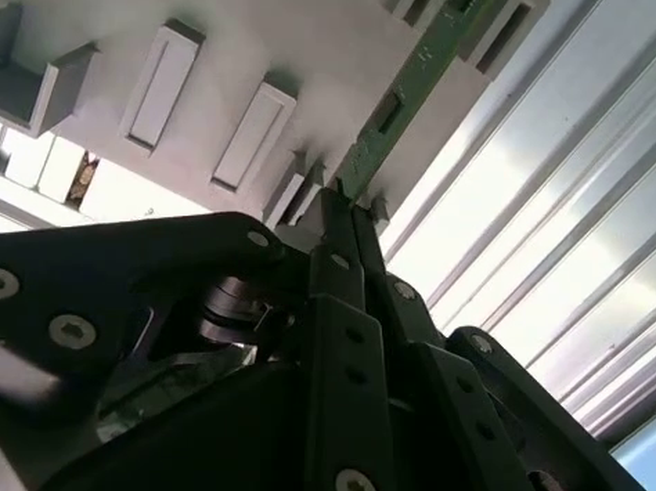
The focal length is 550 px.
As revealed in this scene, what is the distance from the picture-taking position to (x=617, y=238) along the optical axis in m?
0.302

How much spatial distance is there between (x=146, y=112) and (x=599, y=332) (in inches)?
11.20

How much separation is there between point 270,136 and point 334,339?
175 millimetres

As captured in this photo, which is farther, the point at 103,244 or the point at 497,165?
the point at 497,165

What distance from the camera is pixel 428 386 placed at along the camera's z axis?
9.4 cm

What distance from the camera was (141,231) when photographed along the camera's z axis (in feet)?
0.323

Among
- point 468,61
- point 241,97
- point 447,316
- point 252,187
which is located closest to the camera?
point 468,61

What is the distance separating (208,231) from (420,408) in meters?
0.053

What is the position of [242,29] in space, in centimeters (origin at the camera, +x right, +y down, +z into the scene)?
(-3.7, -9.3, 23.7)

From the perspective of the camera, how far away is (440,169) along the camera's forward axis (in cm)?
28.1

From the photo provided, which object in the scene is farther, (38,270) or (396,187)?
(396,187)

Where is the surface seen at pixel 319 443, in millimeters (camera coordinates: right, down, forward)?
(-1, 25, 67)

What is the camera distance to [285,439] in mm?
75

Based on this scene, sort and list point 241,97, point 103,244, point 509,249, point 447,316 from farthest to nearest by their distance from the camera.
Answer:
point 447,316
point 509,249
point 241,97
point 103,244

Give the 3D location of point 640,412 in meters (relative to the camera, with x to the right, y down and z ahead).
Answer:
(0.206, 0.111, 0.366)

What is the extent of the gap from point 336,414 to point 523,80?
22.9cm

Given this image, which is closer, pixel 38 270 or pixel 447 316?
pixel 38 270

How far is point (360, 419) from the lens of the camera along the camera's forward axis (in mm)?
75

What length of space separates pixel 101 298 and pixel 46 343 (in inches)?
0.50

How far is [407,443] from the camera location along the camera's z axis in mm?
87

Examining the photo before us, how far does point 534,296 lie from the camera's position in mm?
320

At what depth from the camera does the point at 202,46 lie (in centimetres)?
24.0

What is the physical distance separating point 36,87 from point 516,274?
26.2cm
